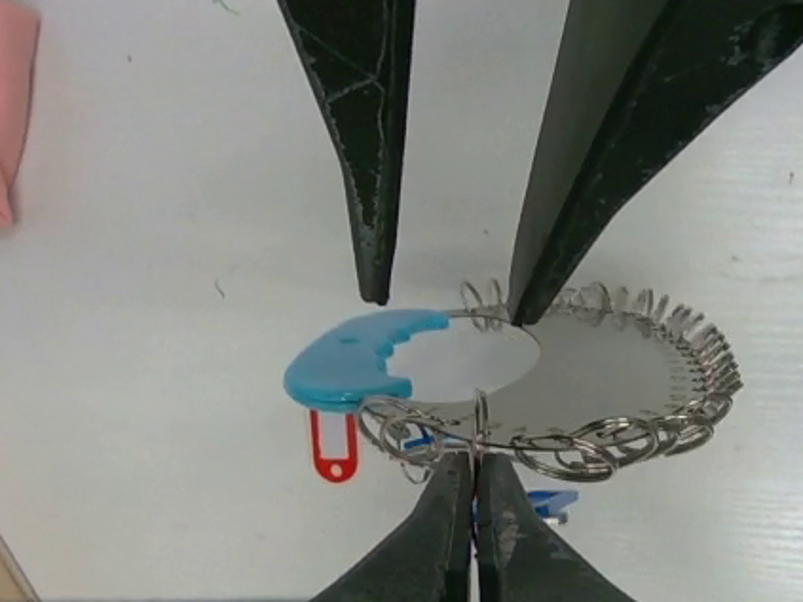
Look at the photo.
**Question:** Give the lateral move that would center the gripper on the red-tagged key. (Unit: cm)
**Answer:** 6.9 to the left

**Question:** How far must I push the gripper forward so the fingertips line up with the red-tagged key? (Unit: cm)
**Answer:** 12.0

